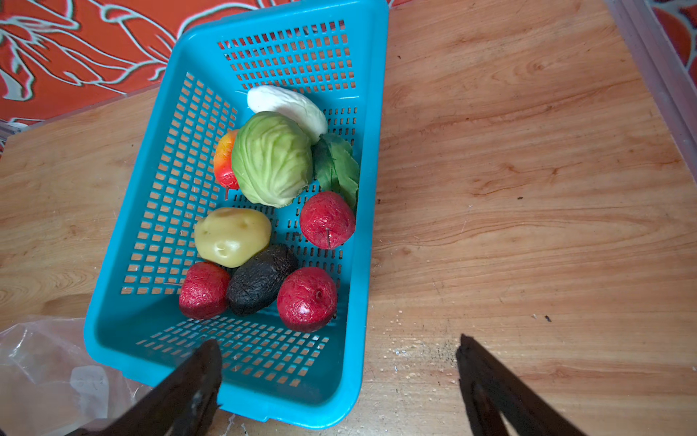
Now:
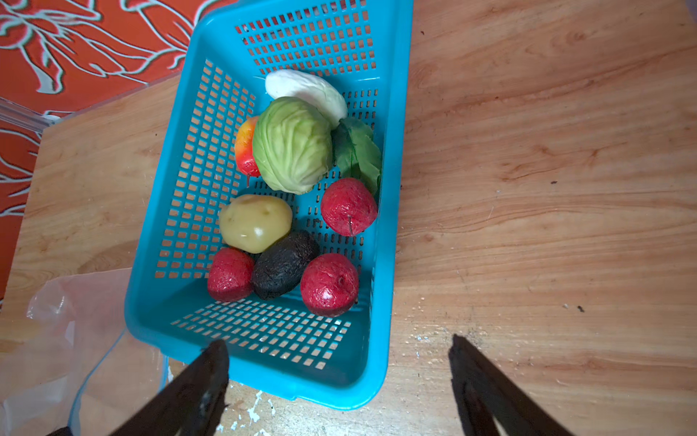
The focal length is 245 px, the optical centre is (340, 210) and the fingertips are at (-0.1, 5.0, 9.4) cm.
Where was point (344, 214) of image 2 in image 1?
[323, 227]
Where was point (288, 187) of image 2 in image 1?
[266, 200]
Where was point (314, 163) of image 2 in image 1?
[294, 177]
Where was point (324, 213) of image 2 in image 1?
[303, 226]
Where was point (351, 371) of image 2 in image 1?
[326, 388]
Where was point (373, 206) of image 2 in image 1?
[351, 220]
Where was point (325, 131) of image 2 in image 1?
[305, 145]
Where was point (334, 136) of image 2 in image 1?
[315, 151]
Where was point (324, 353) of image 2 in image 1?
[300, 370]
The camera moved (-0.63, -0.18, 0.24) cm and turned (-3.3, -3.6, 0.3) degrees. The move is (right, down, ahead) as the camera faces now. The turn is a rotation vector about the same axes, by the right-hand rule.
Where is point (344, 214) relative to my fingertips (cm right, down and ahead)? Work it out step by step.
In image 1: (323, 227)
Lens distortion: small
Corrected for the turn = (323, 227) rotated by (3.3, 3.6, -0.3) degrees = (338, 213)
Shift in x = 338 - 344 = -6 px, too small to triangulate
Estimated depth ≈ 24.3 cm
Right of the camera = (x - centre x) * depth / focal length = (344 - 340) * 24.3 / 245 = 0.4 cm
Down from the camera = (y - centre y) * depth / focal length = (214 - 210) * 24.3 / 245 = 0.4 cm
Offset = (right, down, depth) - fingertips = (0.4, 0.4, 24.3) - (-0.1, 5.0, 9.4) = (0.5, -4.6, 14.9) cm
Would closing now pinch that exact spot? no
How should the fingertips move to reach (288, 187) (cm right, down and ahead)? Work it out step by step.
In image 1: (266, 200)
Lens distortion: small
Corrected for the turn = (266, 200) rotated by (3.3, 3.6, -0.3) degrees = (282, 186)
Shift in x = 282 - 288 = -6 px, too small to triangulate
Estimated depth ≈ 27.5 cm
Right of the camera ≈ -5.9 cm
Down from the camera ≈ -2.4 cm
Offset = (right, down, depth) - fingertips = (-5.9, -2.4, 27.5) - (-0.1, 5.0, 9.4) = (-5.8, -7.4, 18.1) cm
Would closing now pinch that exact spot? no
